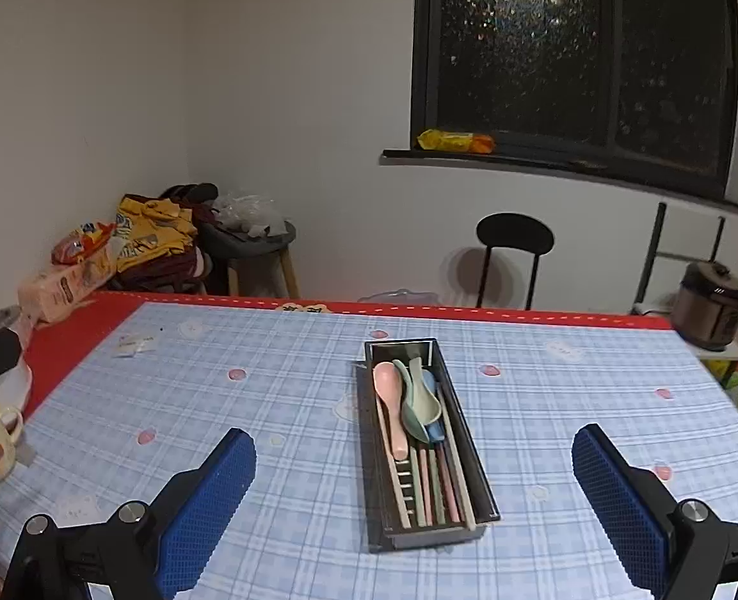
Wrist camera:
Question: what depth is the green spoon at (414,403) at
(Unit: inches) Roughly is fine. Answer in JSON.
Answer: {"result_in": 17}

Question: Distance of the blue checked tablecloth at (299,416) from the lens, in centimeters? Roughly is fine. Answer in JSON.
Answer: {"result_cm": 45}

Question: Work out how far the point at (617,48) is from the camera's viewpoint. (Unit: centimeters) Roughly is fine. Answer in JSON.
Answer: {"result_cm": 104}

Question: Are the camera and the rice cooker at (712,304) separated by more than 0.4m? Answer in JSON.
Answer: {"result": true}

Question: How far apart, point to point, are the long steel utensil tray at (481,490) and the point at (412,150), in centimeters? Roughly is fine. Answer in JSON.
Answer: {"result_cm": 115}

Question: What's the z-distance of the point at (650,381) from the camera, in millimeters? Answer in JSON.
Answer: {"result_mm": 466}

